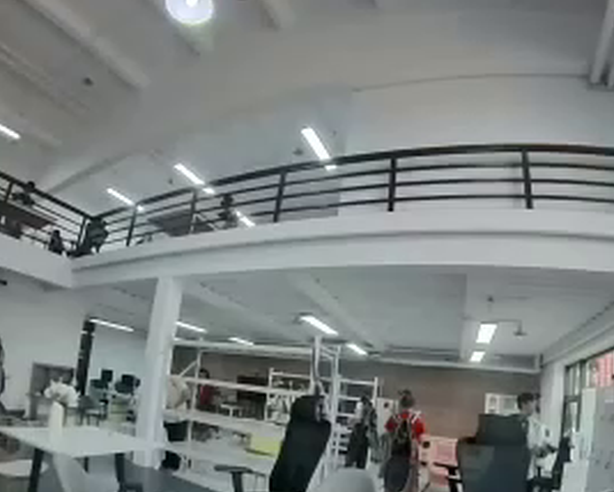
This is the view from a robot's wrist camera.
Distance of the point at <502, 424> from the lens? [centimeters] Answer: Relative to the camera, the point at <502, 424> sits at a depth of 161.3 centimeters.
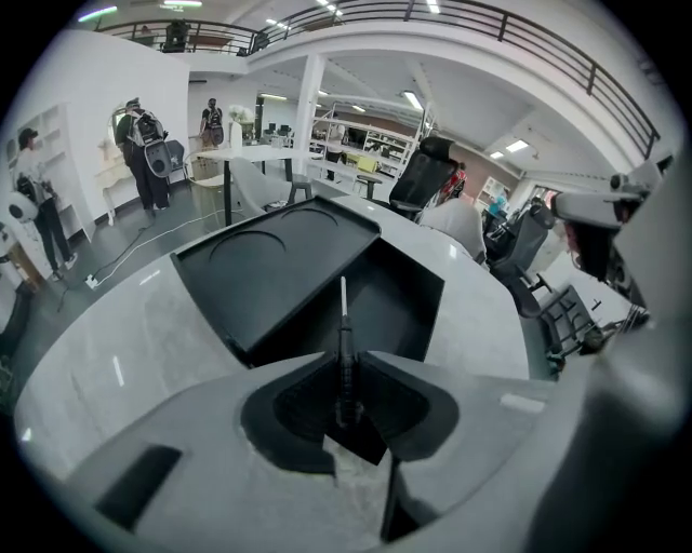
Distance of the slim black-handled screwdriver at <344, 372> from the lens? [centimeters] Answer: Relative to the camera, the slim black-handled screwdriver at <344, 372> sits at a depth of 9.5 centimeters.
